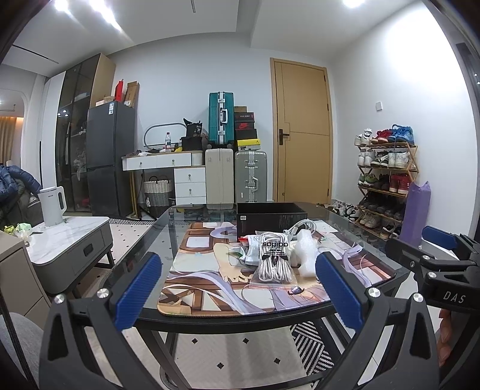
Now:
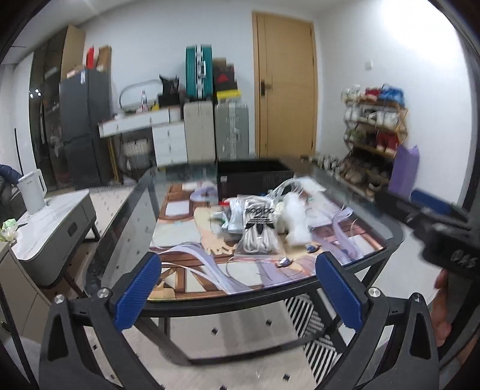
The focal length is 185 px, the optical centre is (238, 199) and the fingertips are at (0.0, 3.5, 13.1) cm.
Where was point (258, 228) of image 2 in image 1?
[273, 260]
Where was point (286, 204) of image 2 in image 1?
[299, 239]
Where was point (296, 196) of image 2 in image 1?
[309, 233]
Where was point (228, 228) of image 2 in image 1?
[245, 259]
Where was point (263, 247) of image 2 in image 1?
[276, 277]
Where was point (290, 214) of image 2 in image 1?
[302, 247]
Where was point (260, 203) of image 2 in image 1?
[276, 238]
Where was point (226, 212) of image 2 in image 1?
[244, 247]
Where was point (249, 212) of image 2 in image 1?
[265, 245]
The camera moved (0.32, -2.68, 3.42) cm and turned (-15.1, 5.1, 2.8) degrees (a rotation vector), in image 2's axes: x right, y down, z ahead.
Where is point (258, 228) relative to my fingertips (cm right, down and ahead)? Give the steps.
Match in image 1: (273, 260)
Lens distortion: too large to triangulate
Estimated depth ≈ 28.3 cm
Right of the camera = (x - centre x) · depth / focal length = (258 - 238) · 28.3 / 185 = 3.1 cm
Down from the camera = (y - centre y) · depth / focal length = (228 - 199) · 28.3 / 185 = 4.4 cm
Offset = (right, down, depth) - fingertips = (3.1, 4.4, 28.3) - (0.0, 3.5, 13.1) = (3.1, 0.9, 15.2) cm
If I closed now, would that point be between the fingertips? no
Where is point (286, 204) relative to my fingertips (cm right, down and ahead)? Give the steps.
Match in image 1: (299, 239)
Lens distortion: too large to triangulate
Estimated depth ≈ 30.4 cm
Right of the camera ≈ 8.1 cm
Down from the camera ≈ 0.8 cm
Offset = (right, down, depth) - fingertips = (8.1, 0.8, 30.4) - (0.0, 3.5, 13.1) = (8.1, -2.7, 17.3) cm
If I closed now, would that point be between the fingertips? no
